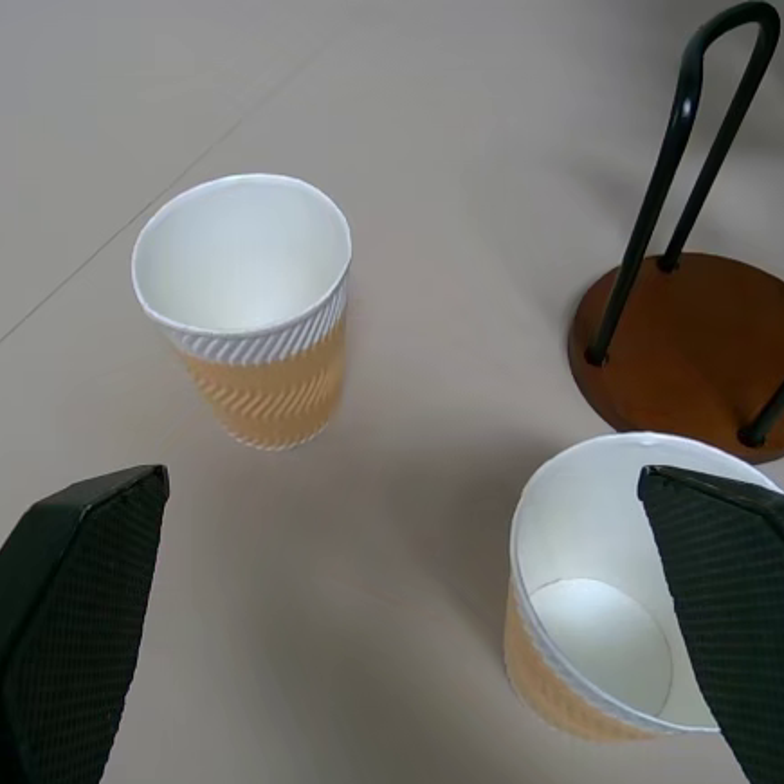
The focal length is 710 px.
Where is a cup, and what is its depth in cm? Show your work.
Location: (242, 262)
Edges: (241, 175), (241, 440)
Span in pixels = 440 − 175 = 265 px
Physical span ≈ 9.8 cm
Depth = focal length × physical span / span in pixels = 710 × 9.8 / 265 = 26.3 cm
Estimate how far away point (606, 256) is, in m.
0.323
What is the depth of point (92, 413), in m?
0.308
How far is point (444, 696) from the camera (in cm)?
23.6
